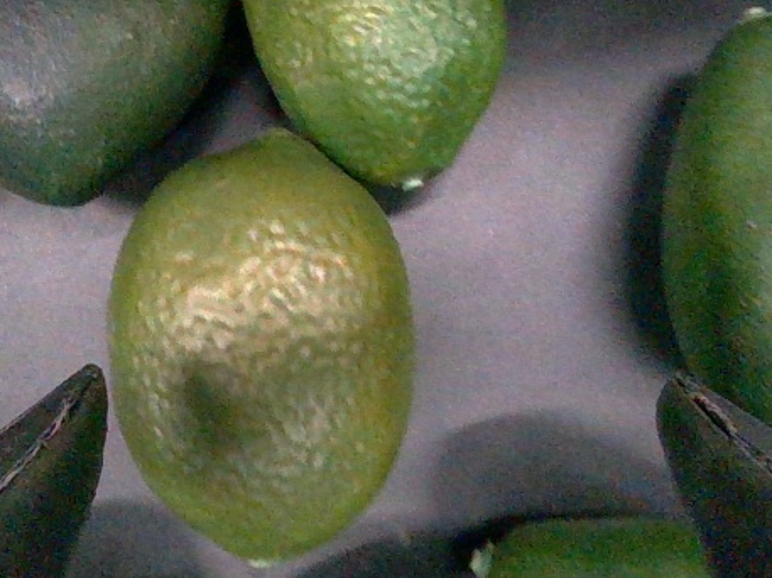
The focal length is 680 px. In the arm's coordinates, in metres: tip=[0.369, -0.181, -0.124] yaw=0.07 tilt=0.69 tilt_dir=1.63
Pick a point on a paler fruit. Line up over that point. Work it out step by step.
Paler fruit: pixel (259, 338)
Going straight down, the gripper lands at: (365, 387)
Error right in the picture ≈ -0.019 m
Error up in the picture ≈ 0.008 m
Picture right, in the arm's axes = (cos(yaw), sin(yaw)) = (cos(0.07), sin(0.07)) = (0.998, 0.070)
Picture up, in the arm's axes = (-sin(yaw), cos(yaw)) = (-0.070, 0.998)
Move = error right × picture right + error up × picture up = -0.019 × (0.998, 0.070) + 0.008 × (-0.070, 0.998) = (-0.020, 0.007) m
Target = tip + move = (0.369, -0.181) + (-0.020, 0.007) = (0.349, -0.174) m
Distance to move = √((-0.020)² + 0.007²) = 0.021 m
Lined up before moving (within 0.02 m)? 0.021 ≥ 0.02, so no
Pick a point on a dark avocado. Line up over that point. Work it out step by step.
Dark avocado: pixel (81, 17)
Going straight down, the gripper lands at: (365, 387)
Error right in the picture ≈ -0.056 m
Error up in the picture ≈ 0.071 m
Picture right, in the arm's axes = (cos(yaw), sin(yaw)) = (cos(0.07), sin(0.07)) = (0.998, 0.070)
Picture up, in the arm's axes = (-sin(yaw), cos(yaw)) = (-0.070, 0.998)
Move = error right × picture right + error up × picture up = -0.056 × (0.998, 0.070) + 0.071 × (-0.070, 0.998) = (-0.061, 0.067) m
Target = tip + move = (0.369, -0.181) + (-0.061, 0.067) = (0.308, -0.114) m
Distance to move = √((-0.061)² + 0.067²) = 0.091 m
Lined up before moving (within 0.02 m)? 0.091 ≥ 0.02, so no
